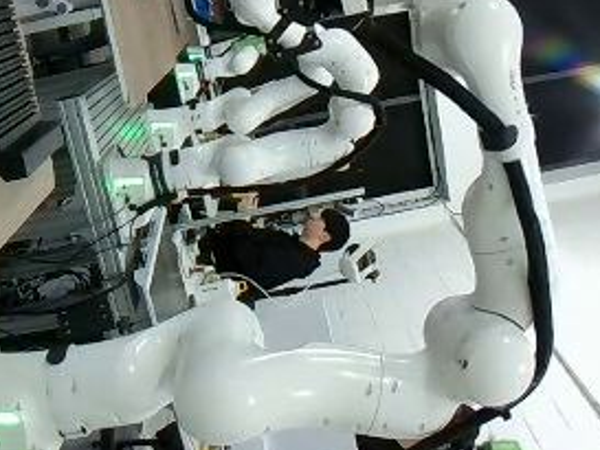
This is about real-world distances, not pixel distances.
distance from pixel (124, 378) to pixel (163, 139) is roughly 1.35 m
The Euclidean distance from pixel (335, 383) to pixel (445, 183) measures 4.81 m.
Pixel (414, 400) lies at a distance from pixel (416, 181) of about 4.83 m.
